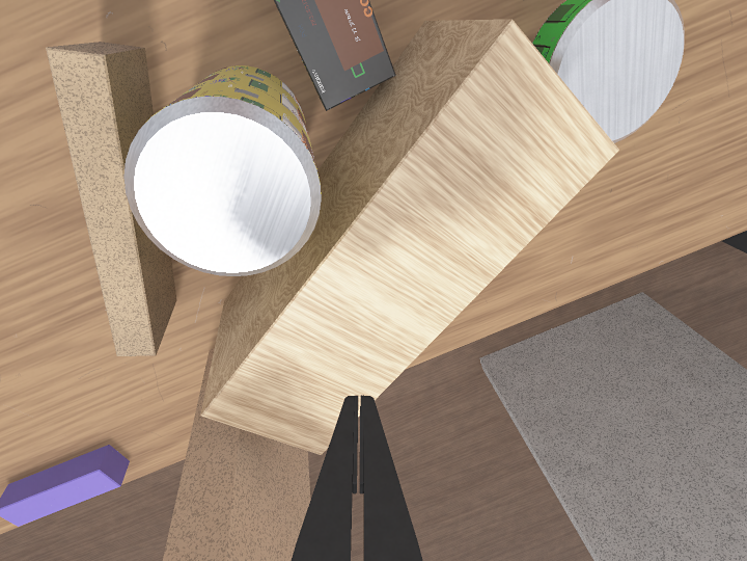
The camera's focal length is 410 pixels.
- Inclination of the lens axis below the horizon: 57 deg
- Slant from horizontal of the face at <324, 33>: 0 deg
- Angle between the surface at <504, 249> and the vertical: 90 deg
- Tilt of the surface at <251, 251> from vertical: 90 deg
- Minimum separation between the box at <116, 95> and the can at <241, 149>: 19 millimeters
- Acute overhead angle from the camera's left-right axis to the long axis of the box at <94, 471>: 19 deg
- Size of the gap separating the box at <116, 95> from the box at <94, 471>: 156 millimeters
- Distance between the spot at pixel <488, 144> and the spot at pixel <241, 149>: 95 millimeters
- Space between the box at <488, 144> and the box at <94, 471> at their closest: 179 millimeters
